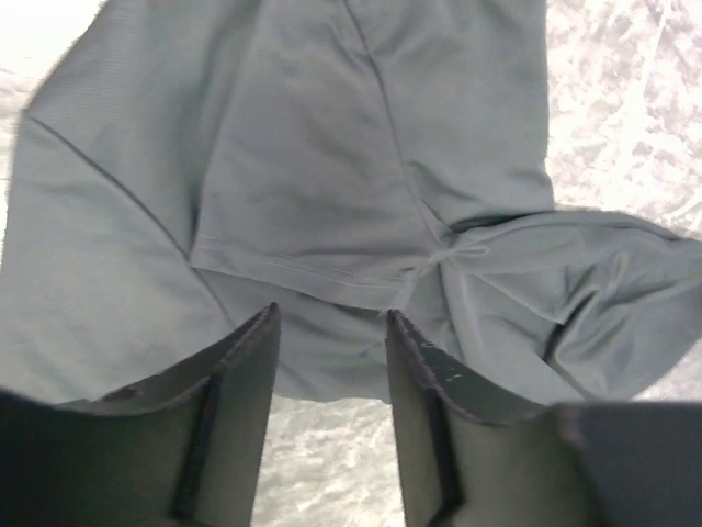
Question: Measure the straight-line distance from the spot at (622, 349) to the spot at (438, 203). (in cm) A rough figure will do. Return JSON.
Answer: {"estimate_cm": 27}

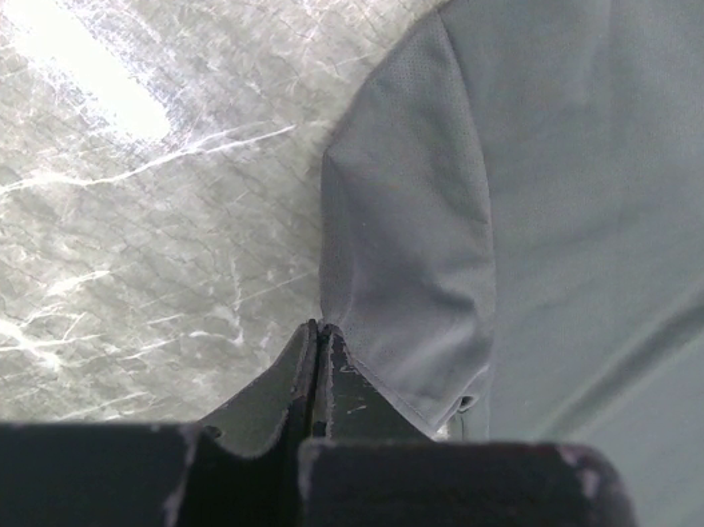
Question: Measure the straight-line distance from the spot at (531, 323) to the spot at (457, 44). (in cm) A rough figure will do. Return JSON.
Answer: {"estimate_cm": 14}

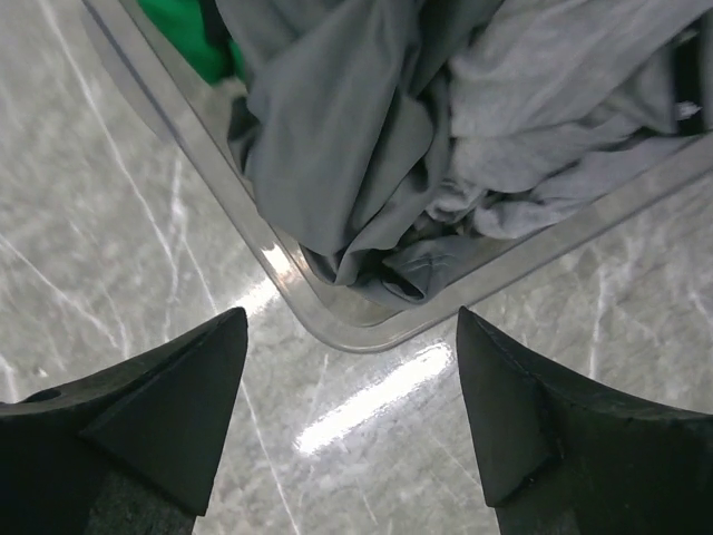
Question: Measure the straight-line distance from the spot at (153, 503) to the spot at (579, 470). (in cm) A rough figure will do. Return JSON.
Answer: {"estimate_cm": 8}

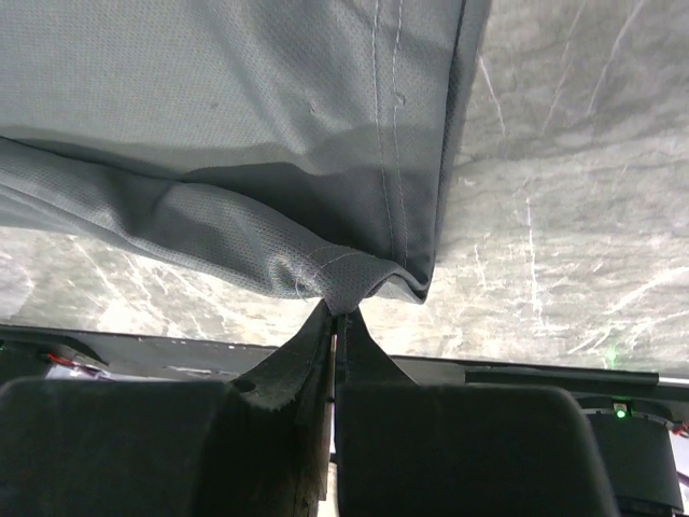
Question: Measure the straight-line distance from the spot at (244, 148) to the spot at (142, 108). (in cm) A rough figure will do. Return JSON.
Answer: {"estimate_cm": 4}

